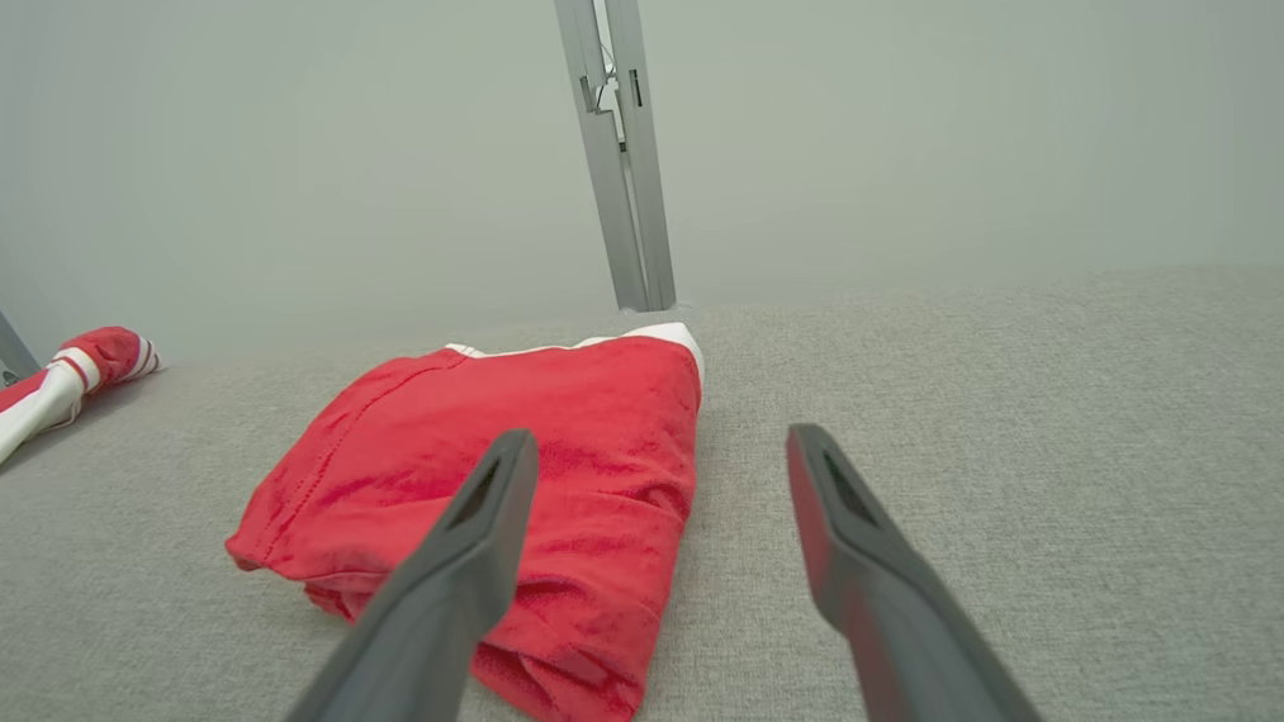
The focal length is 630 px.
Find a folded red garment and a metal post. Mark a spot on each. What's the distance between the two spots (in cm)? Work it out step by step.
Folded red garment: pixel (399, 461), depth ≈ 24.2 cm
Metal post: pixel (610, 171), depth ≈ 70.6 cm
Offset in the image plane ≈ 28.4 cm
Depth offset = 70.6 − 24.2 = 46.4 cm
Straight-line distance = √(offset in the image plane² + depth offset²) = √(28.4² + 46.4²) = 54.4 cm
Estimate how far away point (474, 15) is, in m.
0.636
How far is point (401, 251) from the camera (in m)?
0.791
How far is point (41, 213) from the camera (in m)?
0.829
